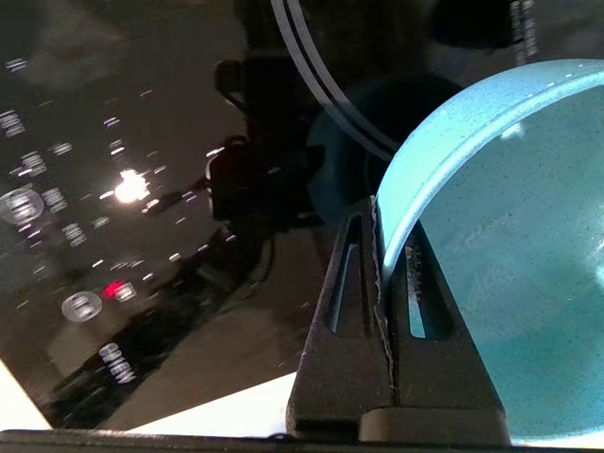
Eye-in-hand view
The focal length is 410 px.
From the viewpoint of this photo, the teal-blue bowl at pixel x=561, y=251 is 15cm away.
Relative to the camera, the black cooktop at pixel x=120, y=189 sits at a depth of 17cm.
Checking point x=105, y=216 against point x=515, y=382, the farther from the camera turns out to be point x=105, y=216.
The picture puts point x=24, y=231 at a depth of 17cm.
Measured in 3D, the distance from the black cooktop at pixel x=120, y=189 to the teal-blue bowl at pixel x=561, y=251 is 18cm.
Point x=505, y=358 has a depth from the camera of 15cm.
